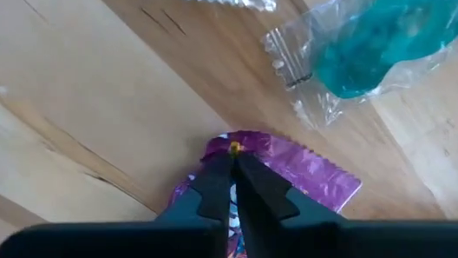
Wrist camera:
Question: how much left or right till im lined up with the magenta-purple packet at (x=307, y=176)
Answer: right: 1.1 in

